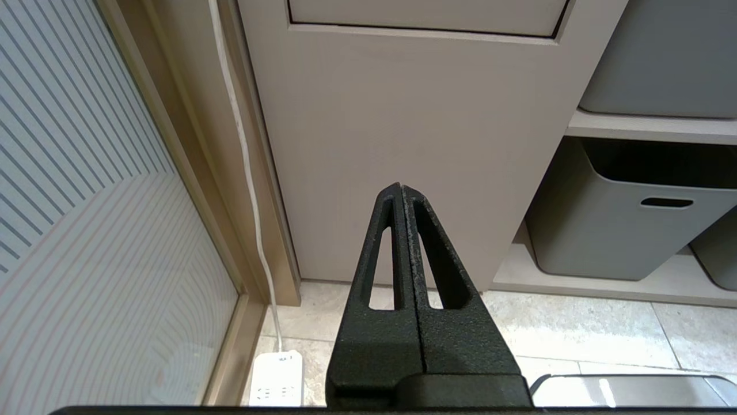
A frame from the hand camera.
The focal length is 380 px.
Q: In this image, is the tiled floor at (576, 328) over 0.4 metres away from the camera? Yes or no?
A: Yes.
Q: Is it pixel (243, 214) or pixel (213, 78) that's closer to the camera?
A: Pixel (213, 78).
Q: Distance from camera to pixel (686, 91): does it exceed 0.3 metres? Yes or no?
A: Yes.
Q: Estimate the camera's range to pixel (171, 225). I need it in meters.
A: Around 0.480 metres.
